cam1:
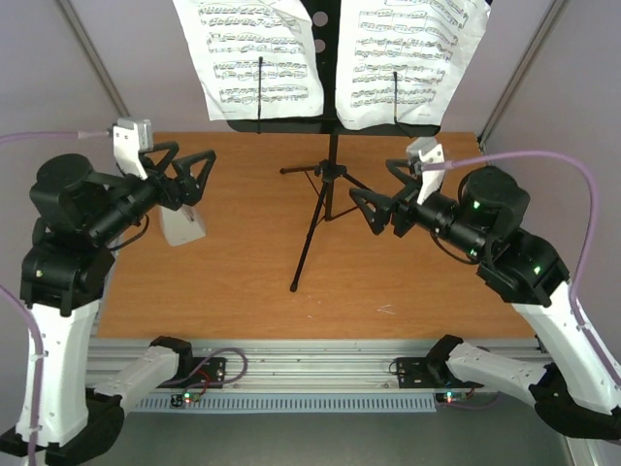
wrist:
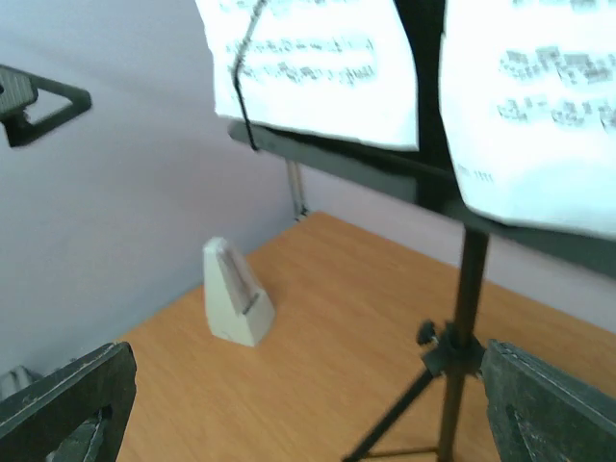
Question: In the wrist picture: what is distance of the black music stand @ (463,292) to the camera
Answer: about 30.3 centimeters

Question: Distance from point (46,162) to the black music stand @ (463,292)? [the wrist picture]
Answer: about 68.1 centimeters

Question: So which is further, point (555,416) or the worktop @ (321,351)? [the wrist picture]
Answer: the worktop @ (321,351)

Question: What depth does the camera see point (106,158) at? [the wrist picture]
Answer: about 70.3 centimeters

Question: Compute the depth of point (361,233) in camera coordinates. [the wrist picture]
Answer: about 92.9 centimeters

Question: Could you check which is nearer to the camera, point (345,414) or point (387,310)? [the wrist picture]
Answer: point (345,414)

